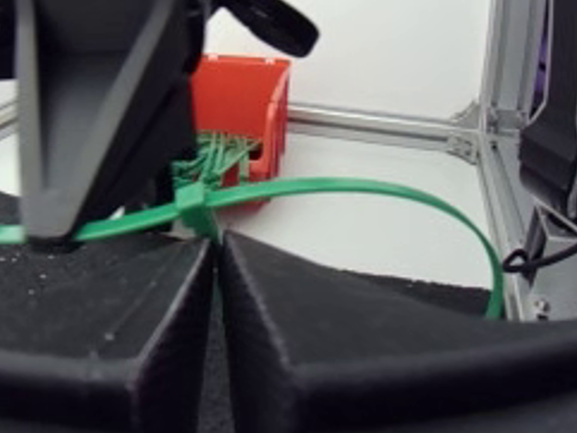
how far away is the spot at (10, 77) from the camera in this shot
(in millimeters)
Along the camera's viewing axis, the spot at (10, 77) is 186 mm out.

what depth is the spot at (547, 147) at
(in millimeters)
The distance from the camera to the spot at (547, 147) is 383 mm.

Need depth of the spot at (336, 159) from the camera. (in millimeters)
The photo places the spot at (336, 159) at a depth of 753 mm.

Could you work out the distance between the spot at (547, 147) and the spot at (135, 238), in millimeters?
The direct distance between the spot at (547, 147) and the spot at (135, 238) works out to 377 mm.

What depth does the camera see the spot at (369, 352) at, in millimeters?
The z-distance from the camera to the spot at (369, 352) is 46 mm.

